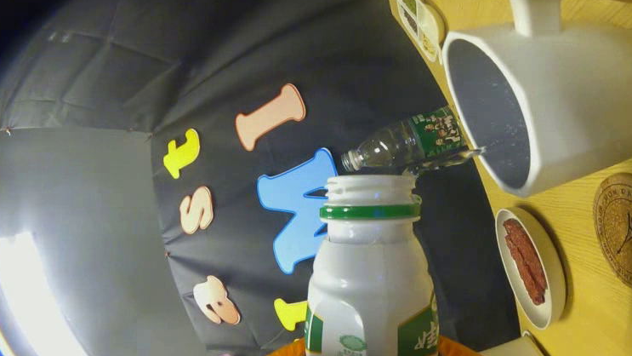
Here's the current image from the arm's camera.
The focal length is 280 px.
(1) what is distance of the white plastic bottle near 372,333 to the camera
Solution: Somewhere near 7.9 centimetres.
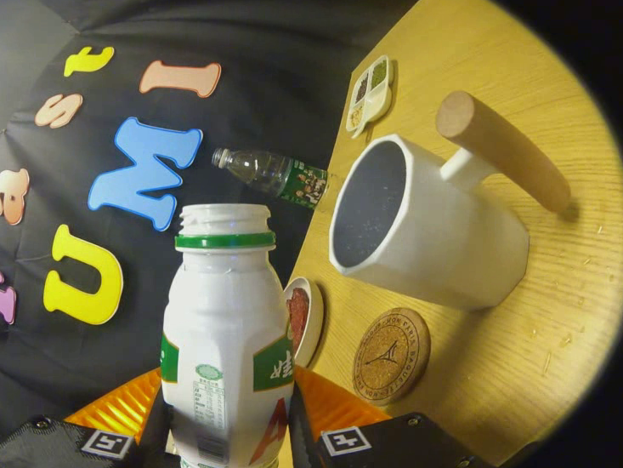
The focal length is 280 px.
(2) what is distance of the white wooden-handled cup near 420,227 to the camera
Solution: Somewhere near 9.3 centimetres.
